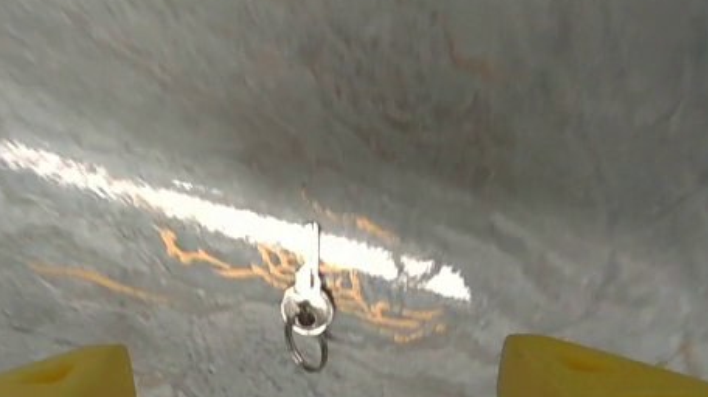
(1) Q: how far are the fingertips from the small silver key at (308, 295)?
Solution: 2.6in
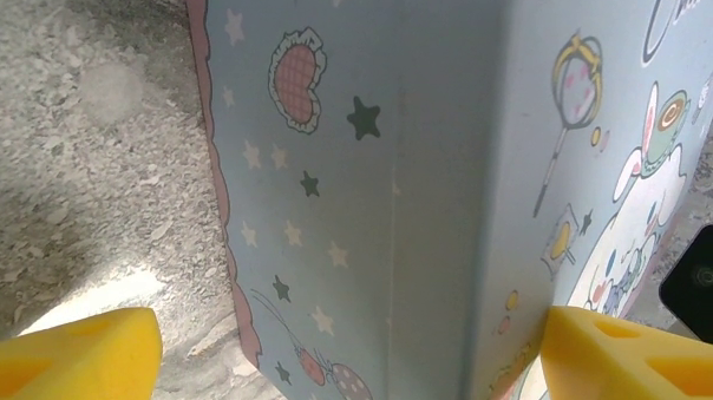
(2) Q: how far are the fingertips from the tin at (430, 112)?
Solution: 2.2in
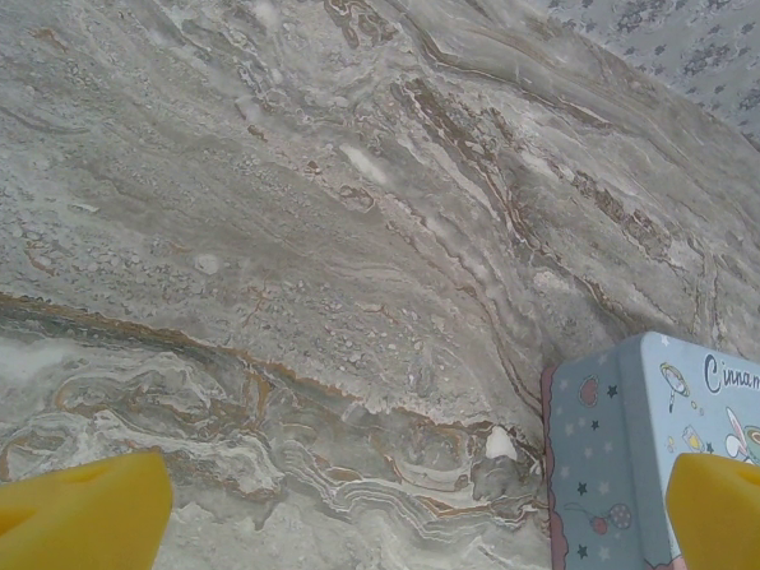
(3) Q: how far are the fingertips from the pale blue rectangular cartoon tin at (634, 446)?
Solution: 7.3in
